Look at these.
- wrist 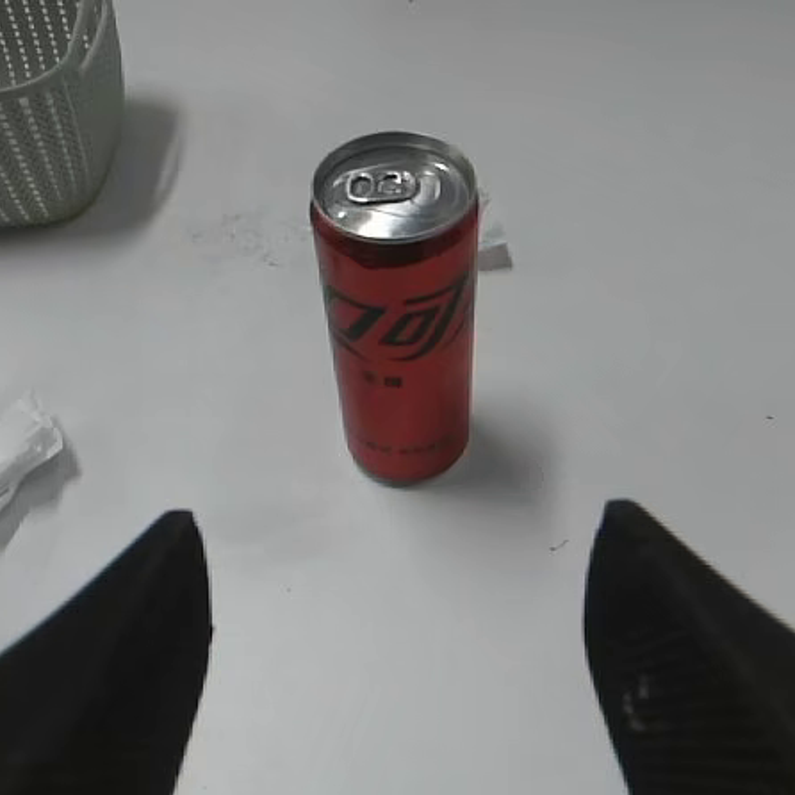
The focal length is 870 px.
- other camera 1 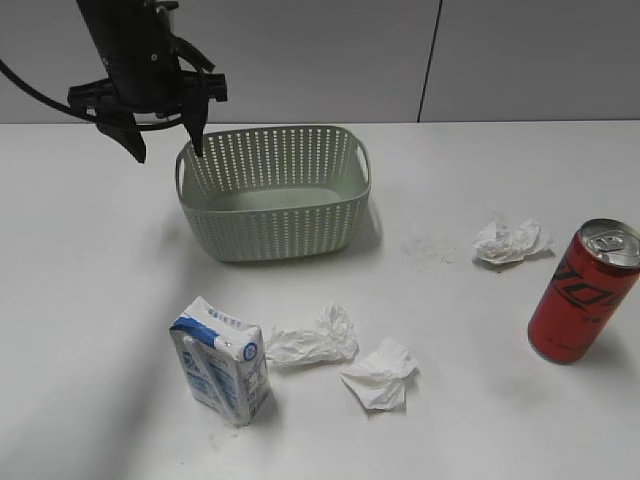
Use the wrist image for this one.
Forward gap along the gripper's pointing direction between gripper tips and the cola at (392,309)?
6.9 in
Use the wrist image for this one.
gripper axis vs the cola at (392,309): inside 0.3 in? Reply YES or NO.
NO
